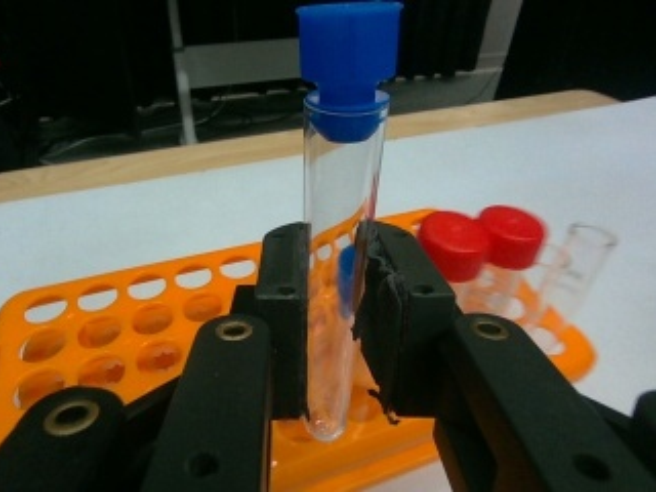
[INFO] the blue cap at (349, 54) depth: 0.06 m
[INFO] nearer item, the orange rack at (113, 339) vs the spot at pixel (89, 398): the spot at pixel (89, 398)
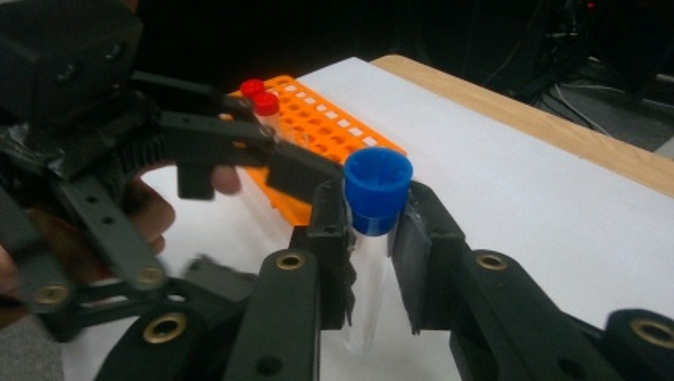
[INFO] the spot at pixel (131, 127) depth: 0.13 m
[INFO] nearer item, the spot at pixel (652, 65) vs the spot at pixel (371, 207): the spot at pixel (371, 207)
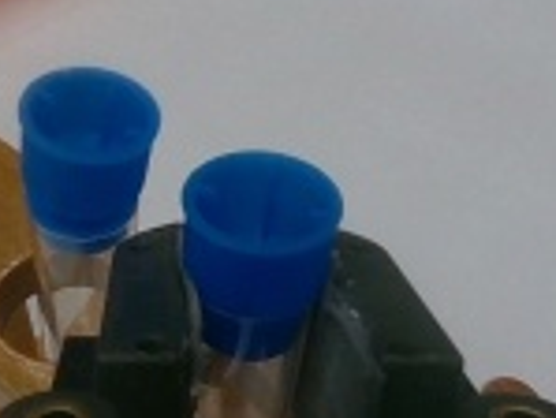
[INFO] the blue cap at (263, 240) depth: 0.07 m
[INFO] nearer item, the spot at pixel (337, 13) vs the spot at pixel (494, 315): the spot at pixel (494, 315)
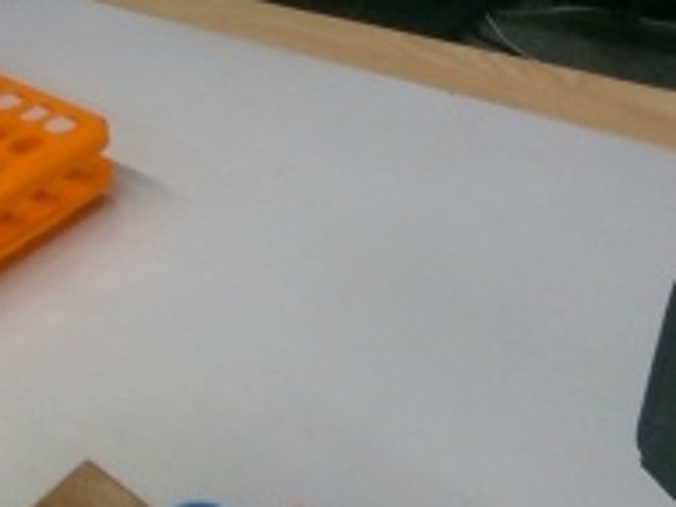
[INFO] the spot at pixel (427, 473) depth: 0.27 m
[INFO] nearer item, the spot at pixel (26, 79) vs the spot at pixel (297, 403): the spot at pixel (297, 403)
